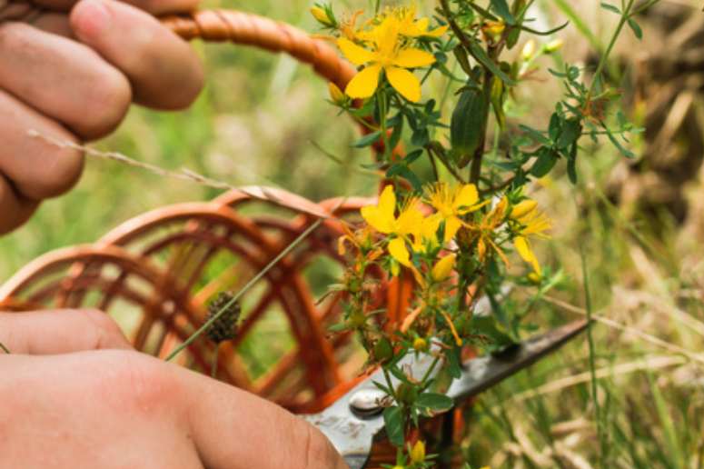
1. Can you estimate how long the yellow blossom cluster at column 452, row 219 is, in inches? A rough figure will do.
Around 2 inches
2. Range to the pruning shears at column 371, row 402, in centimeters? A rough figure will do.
Around 46 centimeters
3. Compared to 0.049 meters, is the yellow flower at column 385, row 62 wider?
No
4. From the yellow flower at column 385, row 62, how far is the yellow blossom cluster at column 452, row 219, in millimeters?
Around 47 millimeters
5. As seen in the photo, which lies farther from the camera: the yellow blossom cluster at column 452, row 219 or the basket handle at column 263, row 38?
The basket handle
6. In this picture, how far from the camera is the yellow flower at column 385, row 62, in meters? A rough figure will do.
Around 0.38 meters
